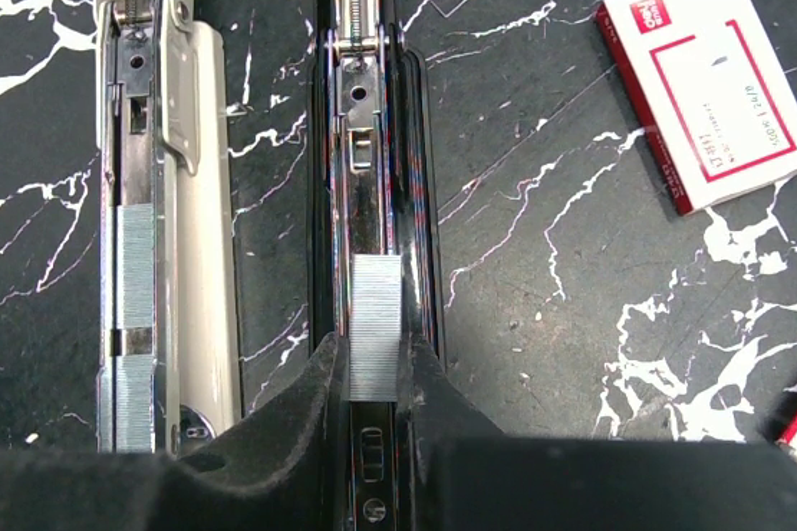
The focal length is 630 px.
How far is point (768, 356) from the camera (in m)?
0.178
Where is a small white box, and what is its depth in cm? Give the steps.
Pixel: (714, 104)
Endpoints: (638, 111), (774, 53)
Apparent span = sqrt((774 - 638)**2 + (111 - 53)**2) = 148 px
Physical span ~ 4.1 cm
Distance = focal length * physical span / apparent span = 630 * 4.1 / 148 = 17.5 cm
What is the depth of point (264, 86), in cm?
19.9
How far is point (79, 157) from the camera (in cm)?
20.2
